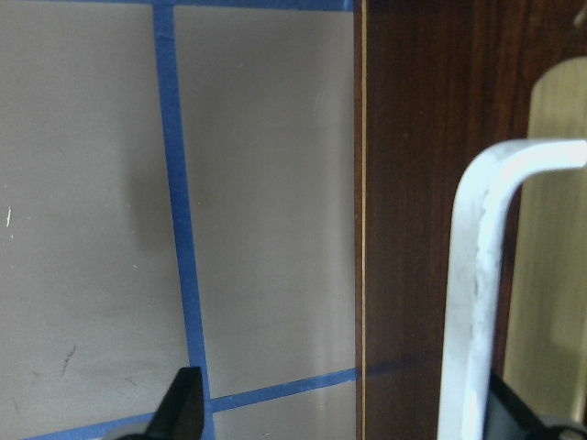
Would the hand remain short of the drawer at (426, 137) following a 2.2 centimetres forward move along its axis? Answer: Yes
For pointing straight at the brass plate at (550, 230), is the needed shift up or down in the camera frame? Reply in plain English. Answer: Up, as the camera sees it.
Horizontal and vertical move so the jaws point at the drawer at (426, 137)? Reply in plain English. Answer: That's 4.7 centimetres to the right and 9.1 centimetres up.
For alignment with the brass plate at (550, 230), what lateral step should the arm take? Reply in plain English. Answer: From here, 6.6 centimetres to the right.
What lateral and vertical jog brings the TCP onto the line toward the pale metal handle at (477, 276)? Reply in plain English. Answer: Shift 4.4 centimetres to the right and 4.4 centimetres up.
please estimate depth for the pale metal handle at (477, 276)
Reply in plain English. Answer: 13.1 centimetres from the camera.
